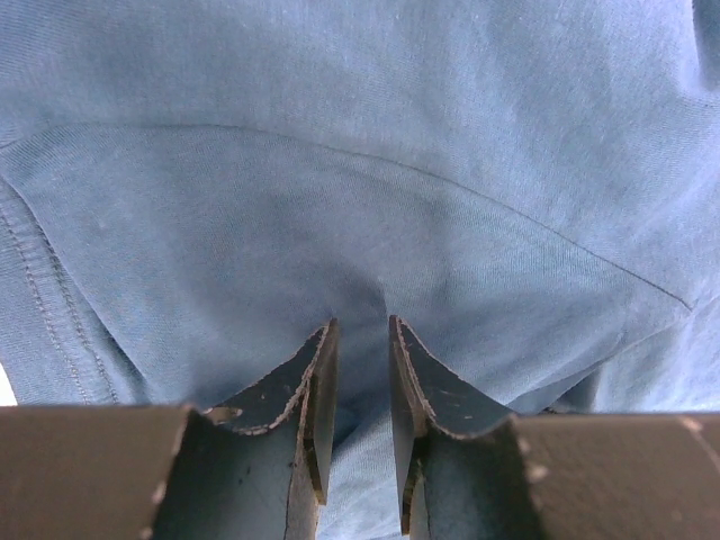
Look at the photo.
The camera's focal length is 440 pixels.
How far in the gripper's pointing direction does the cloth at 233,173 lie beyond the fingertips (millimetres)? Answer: 22 mm
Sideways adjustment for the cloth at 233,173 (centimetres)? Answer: left 3.7 cm
